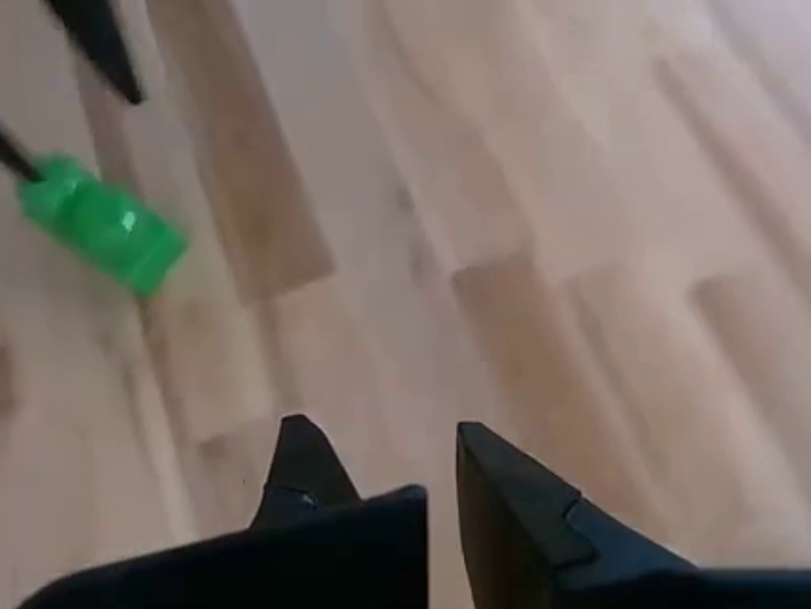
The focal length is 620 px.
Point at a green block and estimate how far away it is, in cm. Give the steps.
Position in the image: (80, 208)
Opposite edges: (78, 252), (121, 191)
Span in the image = sqrt((121 - 78)^2 + (252 - 191)^2) = 75 px
Physical span ≈ 2.9 cm
Distance from the camera = focal length * physical span / span in the image = 620 * 2.9 / 75 = 24.0 cm
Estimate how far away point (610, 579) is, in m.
0.061
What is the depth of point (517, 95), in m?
0.295
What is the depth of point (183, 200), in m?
0.283
